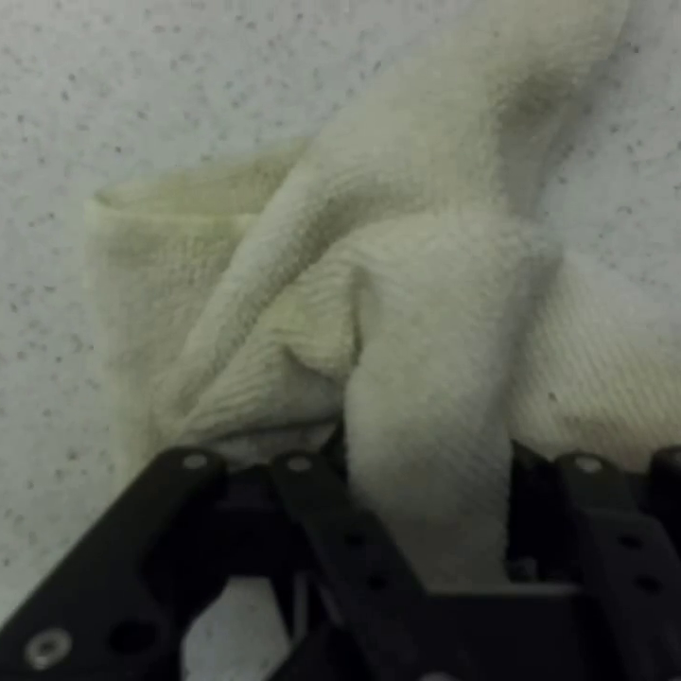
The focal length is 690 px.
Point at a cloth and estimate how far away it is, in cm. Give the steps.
Position in the image: (333, 277)
Edge pixels: (107, 395), (595, 263)
Size in pixels = sqrt((595 - 107)^2 + (395 - 263)^2) = 506 px
Real size ≈ 10.8 cm
Depth = focal length * real size / size in pixels = 690 * 10.8 / 506 = 14.7 cm
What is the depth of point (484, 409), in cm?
12.9
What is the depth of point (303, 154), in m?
0.144
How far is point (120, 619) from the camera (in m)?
0.088
